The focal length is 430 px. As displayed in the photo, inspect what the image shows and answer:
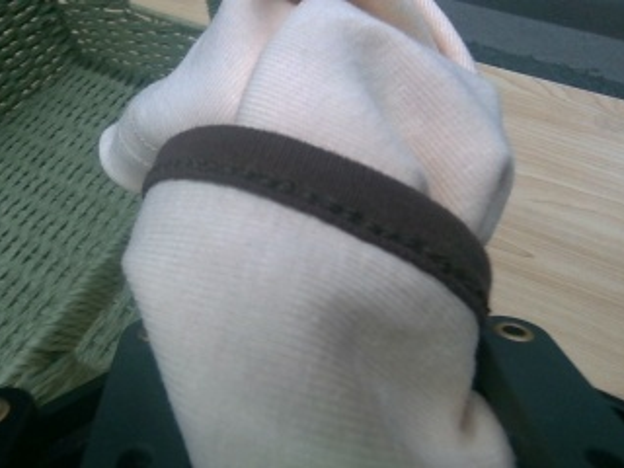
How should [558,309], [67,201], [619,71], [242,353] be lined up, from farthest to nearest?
[619,71], [67,201], [558,309], [242,353]

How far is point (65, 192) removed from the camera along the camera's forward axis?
305 millimetres

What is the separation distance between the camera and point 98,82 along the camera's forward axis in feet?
1.210

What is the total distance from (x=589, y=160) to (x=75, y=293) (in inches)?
15.08

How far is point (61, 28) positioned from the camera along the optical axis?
358 millimetres

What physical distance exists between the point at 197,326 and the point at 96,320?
0.800 feet

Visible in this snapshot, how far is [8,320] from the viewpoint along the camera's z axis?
253 millimetres

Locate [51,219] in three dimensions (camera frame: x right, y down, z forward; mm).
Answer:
(-190, -11, 293)

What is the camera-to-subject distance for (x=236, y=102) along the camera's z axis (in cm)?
6.2

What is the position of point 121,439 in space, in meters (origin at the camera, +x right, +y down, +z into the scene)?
(-0.025, 0.027, 0.054)

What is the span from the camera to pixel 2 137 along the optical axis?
1.093 feet

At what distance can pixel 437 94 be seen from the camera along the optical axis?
2.62 inches

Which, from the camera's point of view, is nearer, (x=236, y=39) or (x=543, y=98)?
(x=236, y=39)

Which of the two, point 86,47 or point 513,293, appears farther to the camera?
point 86,47

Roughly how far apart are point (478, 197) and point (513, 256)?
0.250m

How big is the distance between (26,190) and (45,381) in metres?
0.152

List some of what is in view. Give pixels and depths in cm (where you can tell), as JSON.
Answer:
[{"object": "dark brown trim band", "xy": [330, 199]}, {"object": "cloth", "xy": [320, 322], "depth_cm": 5.4}]

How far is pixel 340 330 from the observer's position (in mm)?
55
